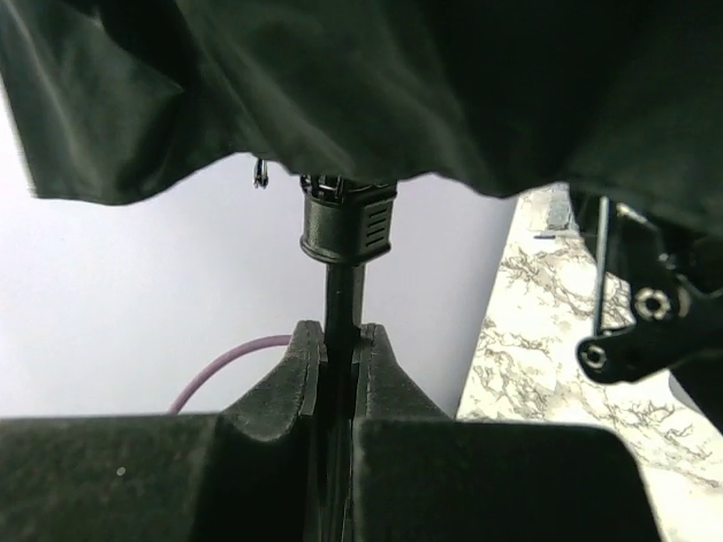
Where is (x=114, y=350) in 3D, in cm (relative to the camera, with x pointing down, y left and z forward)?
(12.8, 39.8, 72.6)

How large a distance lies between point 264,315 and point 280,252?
0.115 meters

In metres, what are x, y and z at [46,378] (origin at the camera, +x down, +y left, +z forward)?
(0.167, 0.491, 0.701)

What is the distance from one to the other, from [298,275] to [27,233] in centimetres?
41.3

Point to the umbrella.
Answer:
(455, 88)

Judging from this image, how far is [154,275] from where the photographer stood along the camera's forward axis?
729mm

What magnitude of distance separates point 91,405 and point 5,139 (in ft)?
1.376

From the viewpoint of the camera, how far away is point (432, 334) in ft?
2.971

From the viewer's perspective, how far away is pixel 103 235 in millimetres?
697

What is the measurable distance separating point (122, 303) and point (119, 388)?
0.142m

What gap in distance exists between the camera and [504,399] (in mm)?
785

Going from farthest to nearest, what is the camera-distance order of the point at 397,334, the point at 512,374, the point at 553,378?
the point at 397,334 → the point at 512,374 → the point at 553,378

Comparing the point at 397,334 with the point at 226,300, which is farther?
the point at 397,334

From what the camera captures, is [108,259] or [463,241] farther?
[463,241]

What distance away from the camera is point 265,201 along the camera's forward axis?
0.768 meters

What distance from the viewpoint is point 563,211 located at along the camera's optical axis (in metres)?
0.737

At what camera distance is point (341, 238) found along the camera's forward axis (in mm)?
108

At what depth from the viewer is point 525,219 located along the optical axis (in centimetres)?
83.9
